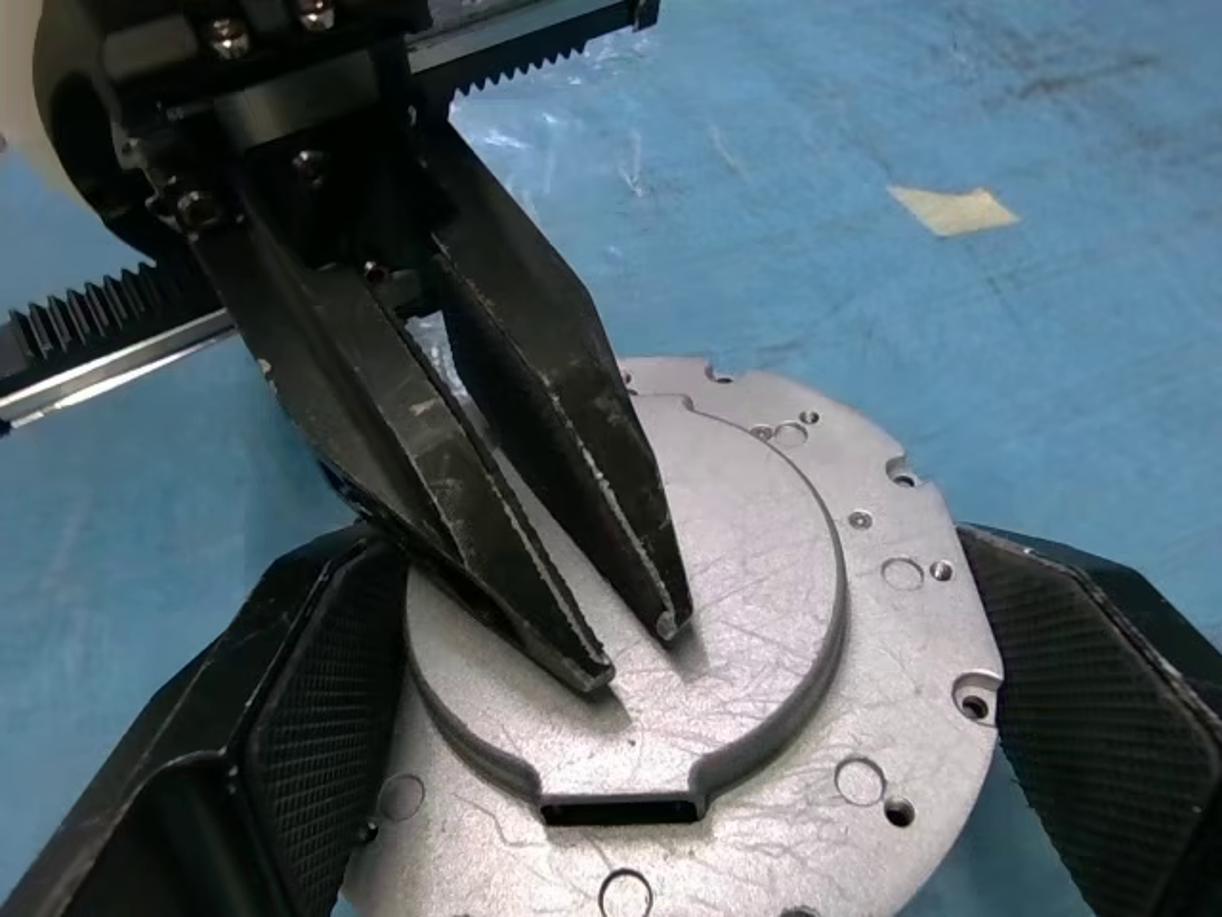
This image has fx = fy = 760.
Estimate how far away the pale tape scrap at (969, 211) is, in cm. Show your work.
True span ≈ 3.0 cm
Edges: (905, 209), (1015, 214)
Span in the image = √((1015 − 905)² + (214 − 209)²) = 110 px
Distance from the camera = focal length × true span / span in the image = 760 × 3.0 / 110 = 20.7 cm
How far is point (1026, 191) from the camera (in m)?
0.22
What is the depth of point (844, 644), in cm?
8.3
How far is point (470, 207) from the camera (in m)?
0.09
